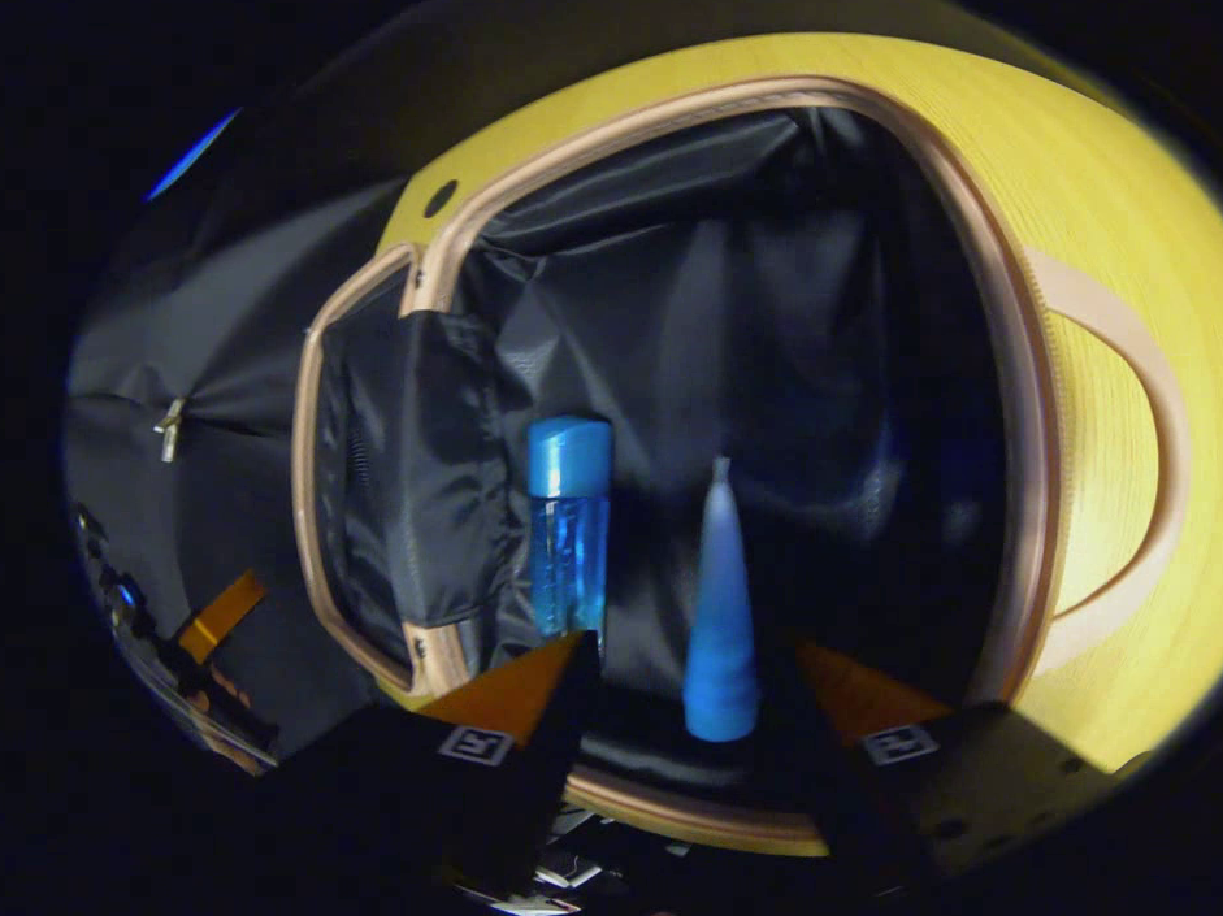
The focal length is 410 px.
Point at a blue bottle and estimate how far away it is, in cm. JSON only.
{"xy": [569, 460], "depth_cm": 16.9}
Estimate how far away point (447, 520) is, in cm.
16.3
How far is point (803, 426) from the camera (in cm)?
15.6
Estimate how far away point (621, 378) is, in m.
0.189
